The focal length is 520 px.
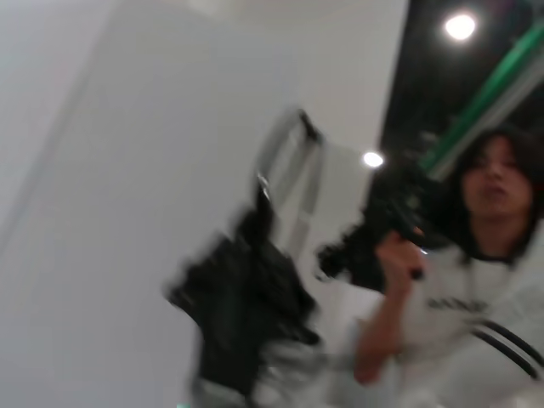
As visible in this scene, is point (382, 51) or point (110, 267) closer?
point (110, 267)

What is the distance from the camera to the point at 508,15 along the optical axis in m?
3.023

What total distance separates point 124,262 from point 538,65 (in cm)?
244.0

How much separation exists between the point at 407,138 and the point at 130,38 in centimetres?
352.6

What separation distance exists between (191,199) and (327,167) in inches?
43.08

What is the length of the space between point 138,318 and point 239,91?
0.446 meters

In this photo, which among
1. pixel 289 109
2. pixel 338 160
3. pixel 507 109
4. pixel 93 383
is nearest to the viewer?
pixel 93 383

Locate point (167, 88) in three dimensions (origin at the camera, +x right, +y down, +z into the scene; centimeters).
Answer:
(-17.8, -21.4, 94.1)

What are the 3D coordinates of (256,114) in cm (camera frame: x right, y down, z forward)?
(-1.9, -17.1, 95.6)

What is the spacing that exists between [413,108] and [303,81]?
2.121 m

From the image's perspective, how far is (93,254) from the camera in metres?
0.820

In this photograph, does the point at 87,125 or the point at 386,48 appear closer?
the point at 87,125

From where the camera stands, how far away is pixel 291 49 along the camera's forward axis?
1.022 m

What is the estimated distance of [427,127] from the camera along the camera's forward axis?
4013mm

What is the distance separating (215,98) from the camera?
3.122ft

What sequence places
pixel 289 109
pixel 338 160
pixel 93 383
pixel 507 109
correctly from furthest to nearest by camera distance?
pixel 507 109
pixel 338 160
pixel 289 109
pixel 93 383

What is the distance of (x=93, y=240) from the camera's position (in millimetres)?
828

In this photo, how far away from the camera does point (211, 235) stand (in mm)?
862

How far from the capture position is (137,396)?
758 millimetres

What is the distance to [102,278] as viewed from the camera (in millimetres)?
809

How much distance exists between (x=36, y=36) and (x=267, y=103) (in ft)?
1.310

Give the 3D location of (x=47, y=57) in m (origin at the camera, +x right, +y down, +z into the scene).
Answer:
(-0.331, -0.226, 0.789)
